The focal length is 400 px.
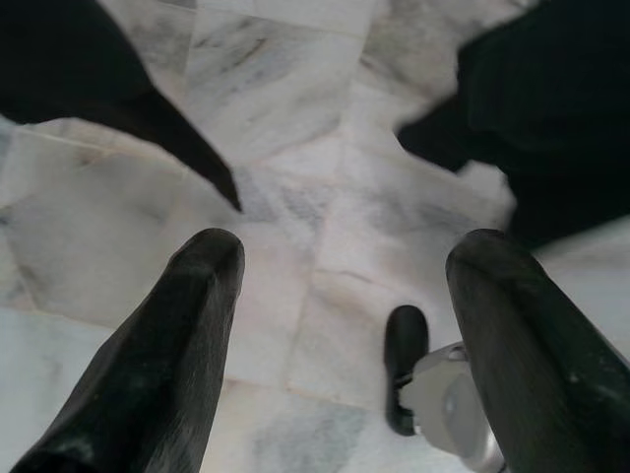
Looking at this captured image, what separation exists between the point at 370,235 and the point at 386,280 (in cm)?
7.8

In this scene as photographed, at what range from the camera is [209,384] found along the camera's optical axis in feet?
0.240

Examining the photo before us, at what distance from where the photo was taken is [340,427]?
599 millimetres

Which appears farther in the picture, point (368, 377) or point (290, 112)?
point (290, 112)

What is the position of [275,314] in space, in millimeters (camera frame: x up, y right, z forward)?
(-124, -67, 634)

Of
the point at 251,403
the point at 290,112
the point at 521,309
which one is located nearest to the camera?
the point at 521,309

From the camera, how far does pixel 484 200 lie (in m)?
0.669

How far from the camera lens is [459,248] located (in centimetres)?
9.7

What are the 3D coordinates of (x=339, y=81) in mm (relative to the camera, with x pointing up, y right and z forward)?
(284, 40, 723)

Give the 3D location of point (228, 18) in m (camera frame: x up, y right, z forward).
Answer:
(0.425, -0.171, 0.766)

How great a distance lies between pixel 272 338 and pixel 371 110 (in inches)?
16.79

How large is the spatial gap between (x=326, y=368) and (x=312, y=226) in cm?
22.6

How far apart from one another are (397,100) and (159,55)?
45.5 centimetres

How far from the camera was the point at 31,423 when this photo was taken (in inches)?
23.67

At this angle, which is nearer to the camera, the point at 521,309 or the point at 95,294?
the point at 521,309

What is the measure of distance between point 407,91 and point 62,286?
2.221 feet

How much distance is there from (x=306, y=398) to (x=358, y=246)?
25.1 centimetres

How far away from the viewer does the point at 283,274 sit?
0.638 meters

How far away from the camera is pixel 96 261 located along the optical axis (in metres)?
0.652

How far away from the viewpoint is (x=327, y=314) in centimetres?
63.3

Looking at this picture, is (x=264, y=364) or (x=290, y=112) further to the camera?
(x=290, y=112)

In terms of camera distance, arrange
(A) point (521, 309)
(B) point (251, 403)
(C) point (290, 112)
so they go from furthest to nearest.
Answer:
(C) point (290, 112)
(B) point (251, 403)
(A) point (521, 309)

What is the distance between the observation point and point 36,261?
0.654 meters
